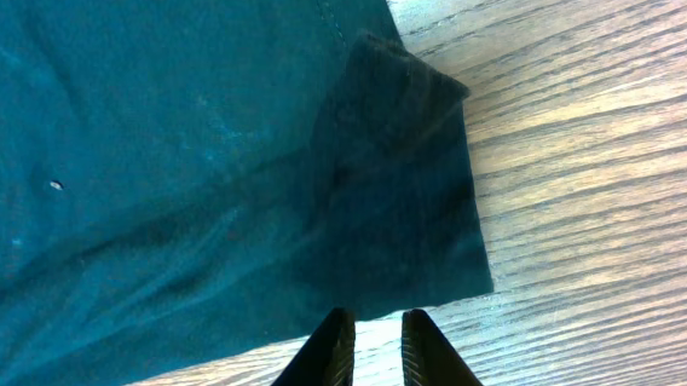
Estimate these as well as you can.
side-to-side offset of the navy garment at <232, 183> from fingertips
Left 52 millimeters
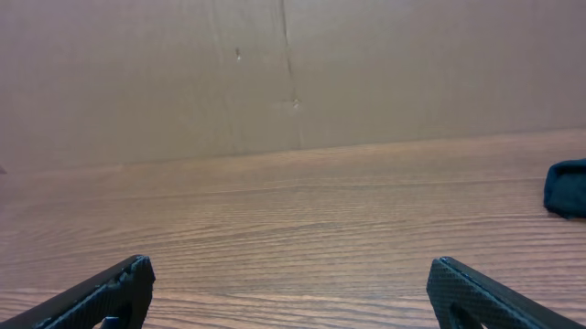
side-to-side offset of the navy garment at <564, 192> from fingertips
Right 316 millimeters
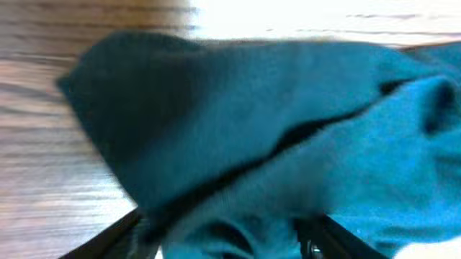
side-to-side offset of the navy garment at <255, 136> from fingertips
Right 10 millimeters
